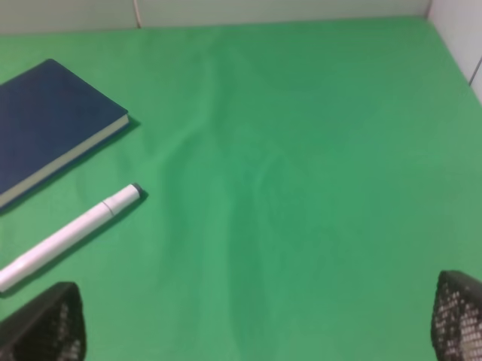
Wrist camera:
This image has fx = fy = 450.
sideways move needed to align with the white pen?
15.9cm to the left.

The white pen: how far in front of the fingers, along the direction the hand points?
25.7cm.

